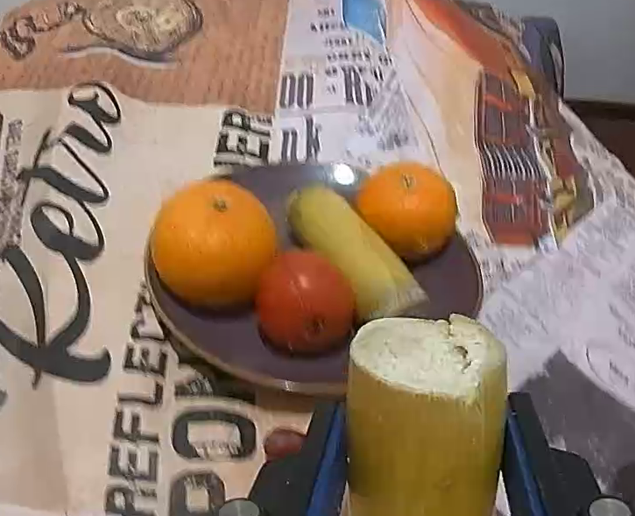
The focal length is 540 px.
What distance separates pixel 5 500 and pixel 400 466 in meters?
0.21

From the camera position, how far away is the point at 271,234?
0.28 m

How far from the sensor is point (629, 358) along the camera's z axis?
289 millimetres

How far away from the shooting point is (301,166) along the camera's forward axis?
381 mm

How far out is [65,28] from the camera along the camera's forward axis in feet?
1.51

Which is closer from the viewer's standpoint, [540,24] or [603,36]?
[540,24]

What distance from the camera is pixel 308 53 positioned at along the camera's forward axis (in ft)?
1.69

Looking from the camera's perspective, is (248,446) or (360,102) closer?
(248,446)

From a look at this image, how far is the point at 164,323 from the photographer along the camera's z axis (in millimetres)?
280

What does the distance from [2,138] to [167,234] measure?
0.24m

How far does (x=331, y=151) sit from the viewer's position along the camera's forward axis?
1.361 ft

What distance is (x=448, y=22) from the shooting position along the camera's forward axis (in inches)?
22.31

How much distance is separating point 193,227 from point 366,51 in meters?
0.33

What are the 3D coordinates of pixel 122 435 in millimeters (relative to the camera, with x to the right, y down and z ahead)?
(-94, 80, 231)

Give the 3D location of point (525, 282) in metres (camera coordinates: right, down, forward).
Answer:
(0.132, 0.015, 0.325)

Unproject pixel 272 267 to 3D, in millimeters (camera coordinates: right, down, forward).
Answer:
(-21, 4, 258)

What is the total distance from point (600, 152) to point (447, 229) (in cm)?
28.5

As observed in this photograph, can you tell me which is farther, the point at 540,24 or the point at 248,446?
the point at 540,24

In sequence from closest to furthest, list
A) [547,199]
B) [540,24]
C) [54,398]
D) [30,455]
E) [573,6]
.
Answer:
[30,455] < [54,398] < [547,199] < [540,24] < [573,6]

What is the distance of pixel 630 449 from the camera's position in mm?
243

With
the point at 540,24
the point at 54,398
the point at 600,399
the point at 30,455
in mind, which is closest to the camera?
the point at 30,455

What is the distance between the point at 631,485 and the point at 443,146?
0.29 metres

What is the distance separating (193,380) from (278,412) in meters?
0.05
